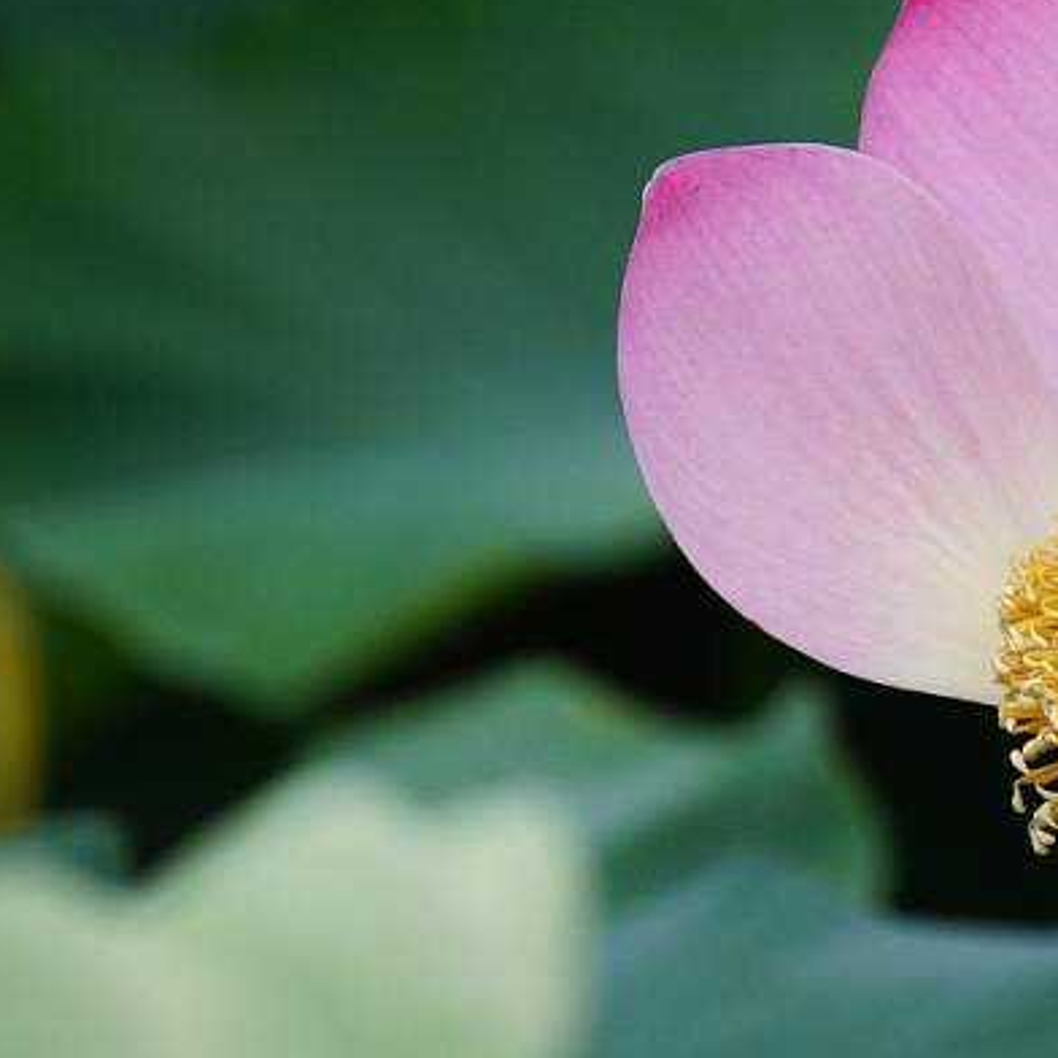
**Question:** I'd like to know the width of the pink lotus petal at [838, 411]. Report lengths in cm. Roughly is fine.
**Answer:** 6 cm

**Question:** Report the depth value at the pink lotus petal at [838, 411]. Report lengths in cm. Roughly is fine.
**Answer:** 58 cm

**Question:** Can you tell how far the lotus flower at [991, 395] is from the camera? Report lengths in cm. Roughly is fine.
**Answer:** 59 cm

